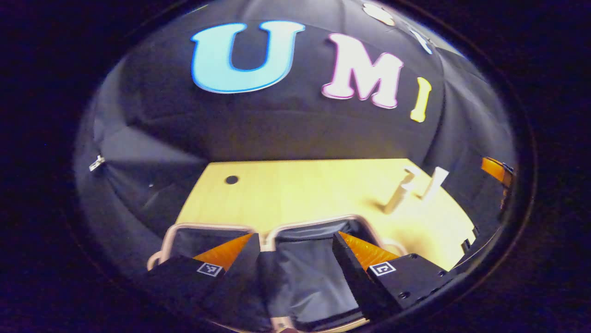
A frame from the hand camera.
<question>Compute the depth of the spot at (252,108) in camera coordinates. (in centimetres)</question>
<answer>42.1 centimetres</answer>
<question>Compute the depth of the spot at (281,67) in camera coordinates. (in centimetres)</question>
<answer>33.0 centimetres</answer>
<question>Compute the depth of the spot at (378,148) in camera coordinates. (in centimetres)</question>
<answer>63.9 centimetres</answer>
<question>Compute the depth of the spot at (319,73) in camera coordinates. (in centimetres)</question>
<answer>36.8 centimetres</answer>
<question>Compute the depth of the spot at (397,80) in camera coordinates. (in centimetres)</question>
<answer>39.2 centimetres</answer>
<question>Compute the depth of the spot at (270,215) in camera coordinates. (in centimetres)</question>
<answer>40.2 centimetres</answer>
